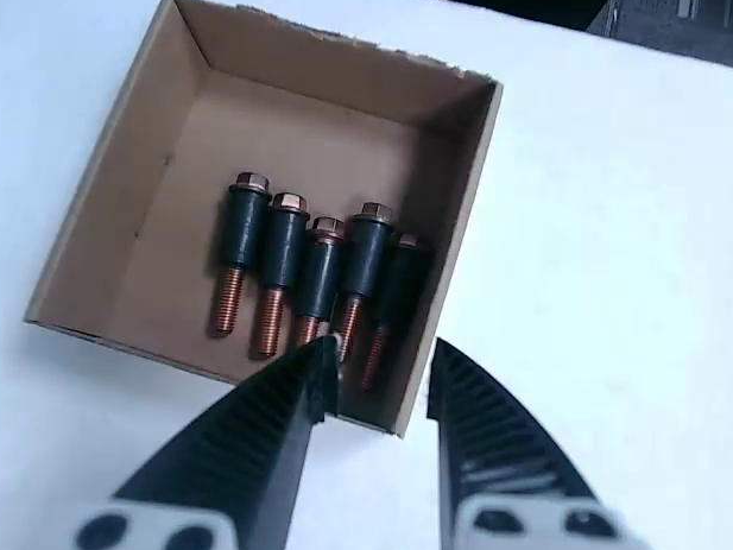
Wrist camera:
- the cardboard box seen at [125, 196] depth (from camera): 9.6 inches
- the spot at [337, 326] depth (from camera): 9.6 inches
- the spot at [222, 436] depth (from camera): 3.8 inches
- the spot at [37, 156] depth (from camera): 10.7 inches
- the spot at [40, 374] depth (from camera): 9.7 inches
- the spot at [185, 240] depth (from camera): 10.2 inches
